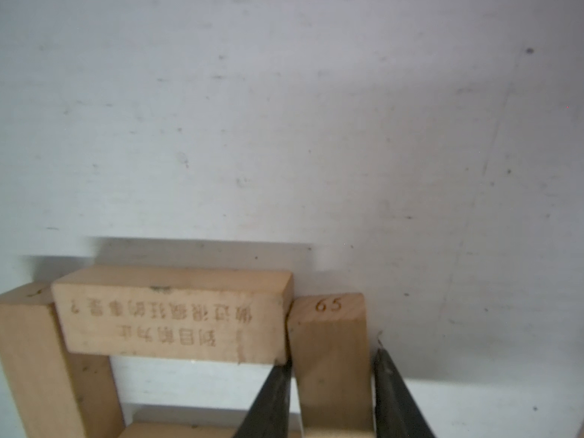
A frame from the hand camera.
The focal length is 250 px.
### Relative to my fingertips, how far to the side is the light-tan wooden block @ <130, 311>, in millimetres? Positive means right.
-61

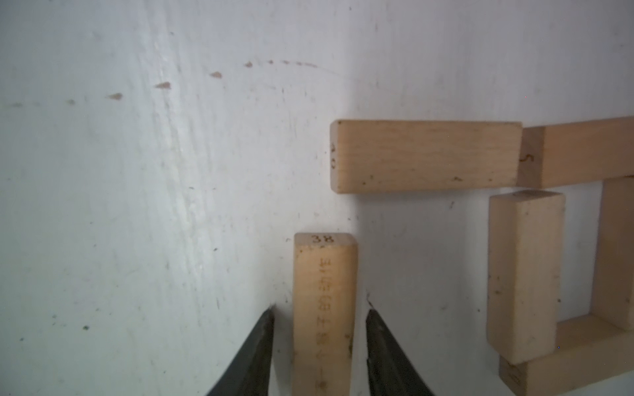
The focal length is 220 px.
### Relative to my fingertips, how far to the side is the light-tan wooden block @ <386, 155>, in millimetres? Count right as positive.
25

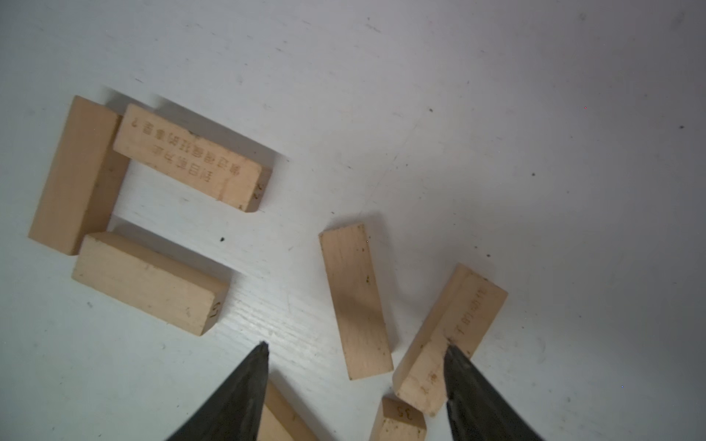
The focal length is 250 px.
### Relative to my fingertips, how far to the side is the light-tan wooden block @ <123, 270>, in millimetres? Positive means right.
-119

